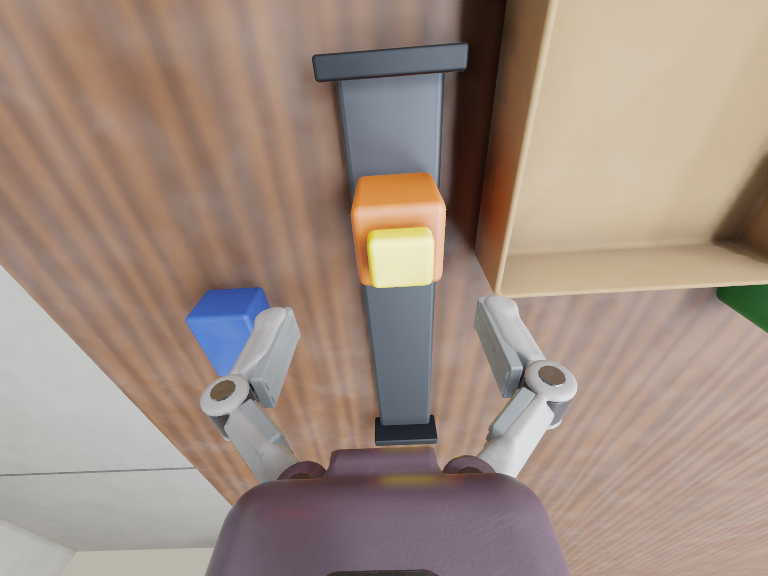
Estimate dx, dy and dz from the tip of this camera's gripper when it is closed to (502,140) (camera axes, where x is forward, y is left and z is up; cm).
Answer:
(4.7, -6.5, 9.2)

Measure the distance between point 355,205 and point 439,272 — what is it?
0.191 ft

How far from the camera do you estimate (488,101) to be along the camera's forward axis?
179 mm

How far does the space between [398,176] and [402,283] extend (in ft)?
0.24

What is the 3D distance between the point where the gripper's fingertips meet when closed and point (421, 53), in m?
0.12

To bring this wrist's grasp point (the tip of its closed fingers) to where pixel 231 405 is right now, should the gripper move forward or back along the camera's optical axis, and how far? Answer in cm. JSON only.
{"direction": "back", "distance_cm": 3.8}

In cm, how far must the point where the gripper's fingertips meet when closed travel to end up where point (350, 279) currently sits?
13.9

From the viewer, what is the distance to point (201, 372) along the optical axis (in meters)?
0.33

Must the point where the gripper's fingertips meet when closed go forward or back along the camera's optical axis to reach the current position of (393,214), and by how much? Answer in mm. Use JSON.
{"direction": "forward", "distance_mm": 28}

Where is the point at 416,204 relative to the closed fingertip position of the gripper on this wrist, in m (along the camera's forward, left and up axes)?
(0.027, -0.015, 0.051)

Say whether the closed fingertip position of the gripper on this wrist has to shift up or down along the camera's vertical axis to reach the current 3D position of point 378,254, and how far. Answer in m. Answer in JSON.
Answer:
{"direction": "up", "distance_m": 0.027}

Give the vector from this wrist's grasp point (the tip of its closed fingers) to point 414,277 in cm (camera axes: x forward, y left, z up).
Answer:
(3.0, -1.5, 1.6)

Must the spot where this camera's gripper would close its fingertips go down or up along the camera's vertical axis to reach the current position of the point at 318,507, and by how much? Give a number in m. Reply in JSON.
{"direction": "down", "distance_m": 0.026}

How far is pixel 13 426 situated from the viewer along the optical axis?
195.0 centimetres

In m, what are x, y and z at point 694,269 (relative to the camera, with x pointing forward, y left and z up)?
(0.205, -0.210, 0.013)

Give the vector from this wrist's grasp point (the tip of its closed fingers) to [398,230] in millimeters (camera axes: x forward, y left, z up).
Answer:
(27, -7, 39)

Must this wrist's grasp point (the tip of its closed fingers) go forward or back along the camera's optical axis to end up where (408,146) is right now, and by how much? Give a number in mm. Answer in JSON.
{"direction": "forward", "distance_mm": 63}

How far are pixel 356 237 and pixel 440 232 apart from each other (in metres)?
0.04

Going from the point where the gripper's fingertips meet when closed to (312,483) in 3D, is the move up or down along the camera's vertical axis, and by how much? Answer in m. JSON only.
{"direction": "down", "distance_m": 0.025}

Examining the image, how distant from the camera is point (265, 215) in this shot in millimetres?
221
